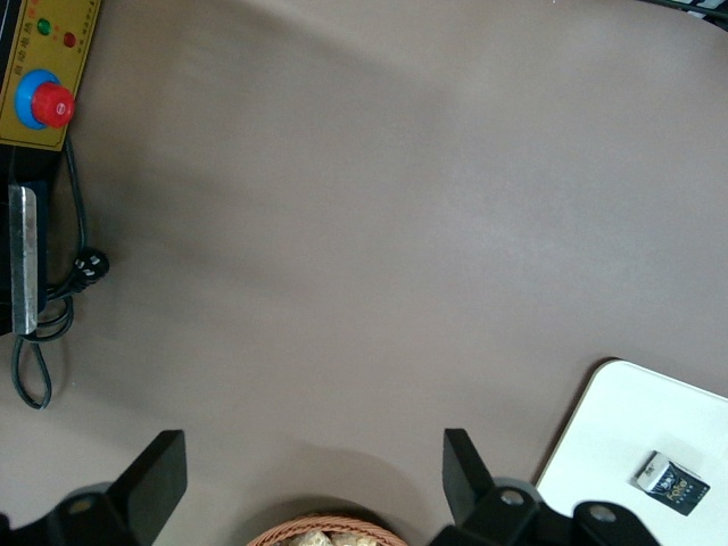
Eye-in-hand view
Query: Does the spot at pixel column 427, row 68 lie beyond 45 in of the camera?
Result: no
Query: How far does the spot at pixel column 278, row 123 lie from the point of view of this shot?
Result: 19.5 in
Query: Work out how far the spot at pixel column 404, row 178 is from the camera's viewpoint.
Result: 19.7 in
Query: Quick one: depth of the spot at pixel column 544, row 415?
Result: 21.3 in
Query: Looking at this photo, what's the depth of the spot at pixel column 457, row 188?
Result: 19.7 in
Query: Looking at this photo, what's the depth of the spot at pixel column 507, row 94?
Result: 18.9 in
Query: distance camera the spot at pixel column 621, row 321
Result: 20.3 in
